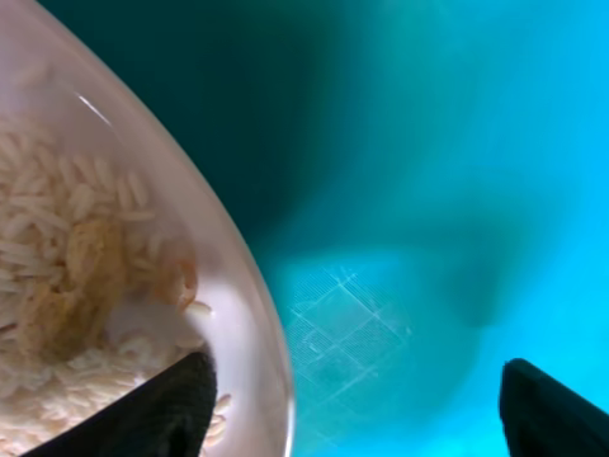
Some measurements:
fingertips to the white bowl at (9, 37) - 91 millimetres
